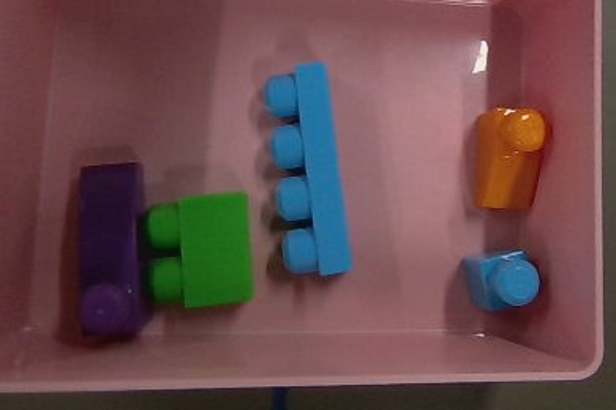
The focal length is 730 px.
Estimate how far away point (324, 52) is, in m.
0.483
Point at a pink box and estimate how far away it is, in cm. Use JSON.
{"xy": [135, 19], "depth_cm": 46.1}
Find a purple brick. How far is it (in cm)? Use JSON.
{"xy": [112, 295], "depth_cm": 38.7}
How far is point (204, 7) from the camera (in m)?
0.471
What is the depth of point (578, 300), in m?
0.410
